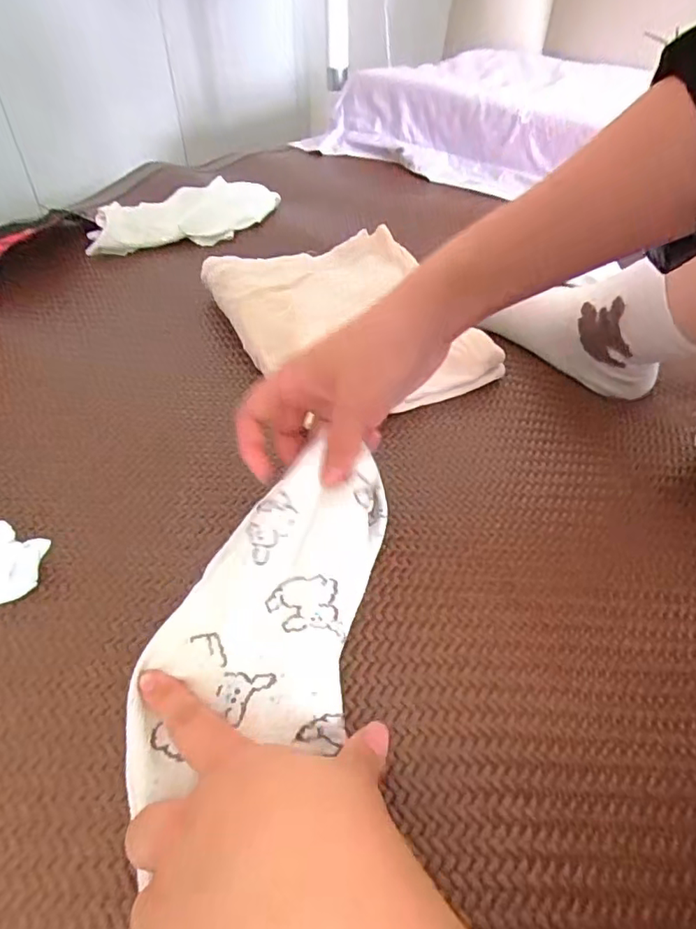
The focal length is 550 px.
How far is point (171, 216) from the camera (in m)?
0.586
